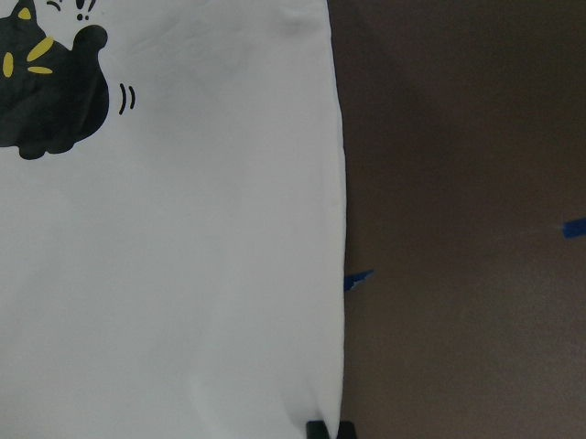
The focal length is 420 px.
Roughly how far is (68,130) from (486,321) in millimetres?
328

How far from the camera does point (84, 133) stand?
1.050 feet

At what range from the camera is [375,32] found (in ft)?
0.877

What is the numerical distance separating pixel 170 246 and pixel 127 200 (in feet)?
0.164

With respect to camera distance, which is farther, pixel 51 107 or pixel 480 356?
pixel 51 107

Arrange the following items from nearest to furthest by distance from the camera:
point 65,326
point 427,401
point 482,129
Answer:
point 482,129 → point 427,401 → point 65,326

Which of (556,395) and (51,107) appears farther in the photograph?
(51,107)

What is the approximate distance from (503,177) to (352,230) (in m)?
0.099

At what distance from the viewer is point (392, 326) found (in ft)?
0.945

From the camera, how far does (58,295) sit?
0.316 m

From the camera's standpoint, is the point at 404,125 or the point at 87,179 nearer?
the point at 404,125

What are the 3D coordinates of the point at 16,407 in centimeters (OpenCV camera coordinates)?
(-20.5, 14.0, 31.1)

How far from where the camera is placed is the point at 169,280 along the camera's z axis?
296mm

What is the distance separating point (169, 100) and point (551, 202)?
260 millimetres

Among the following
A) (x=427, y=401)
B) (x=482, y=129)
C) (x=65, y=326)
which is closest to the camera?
(x=482, y=129)

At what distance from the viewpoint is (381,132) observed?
0.274 meters

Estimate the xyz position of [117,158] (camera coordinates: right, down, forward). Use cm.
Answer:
(-13.1, -4.4, 31.5)

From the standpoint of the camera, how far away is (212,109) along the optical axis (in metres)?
0.296

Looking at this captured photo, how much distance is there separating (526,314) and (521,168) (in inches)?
3.62

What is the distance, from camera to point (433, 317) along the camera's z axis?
0.281 m

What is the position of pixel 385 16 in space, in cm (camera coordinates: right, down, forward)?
(5.7, -12.6, 26.5)

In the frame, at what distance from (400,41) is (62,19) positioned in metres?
0.243

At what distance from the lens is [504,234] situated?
264 mm
